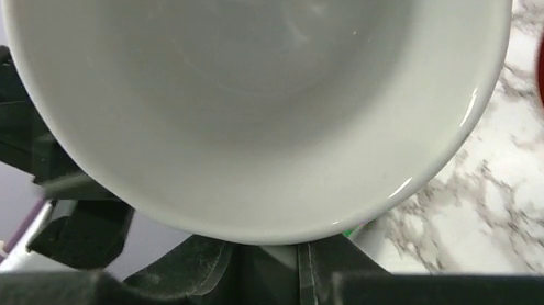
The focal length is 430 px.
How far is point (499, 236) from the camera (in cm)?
41.6
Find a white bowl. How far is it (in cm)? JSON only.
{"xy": [263, 57], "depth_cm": 15.0}
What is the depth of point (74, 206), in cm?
30.2
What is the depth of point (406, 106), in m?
0.103
